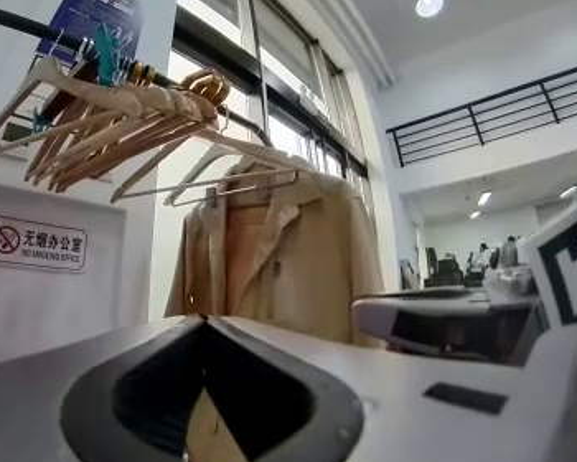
[INFO] point-to-point distance the surface at (x=93, y=284)–the surface at (x=398, y=60) (feet): 20.0
[INFO] the surface at (x=277, y=42) camera range (feet): 8.5
[INFO] further back: the surface at (x=221, y=307) or the surface at (x=398, y=60): surface at (x=398, y=60)
[INFO] the surface at (x=345, y=114) to the surface at (x=300, y=210) dist (feet): 12.7
[INFO] the surface at (x=300, y=210) distance from viewpoint (feet): 1.7
[INFO] camera depth of the surface at (x=345, y=114) (feet): 12.6
[INFO] Distance (the surface at (x=221, y=307), the surface at (x=300, y=114)) (feet): 7.0
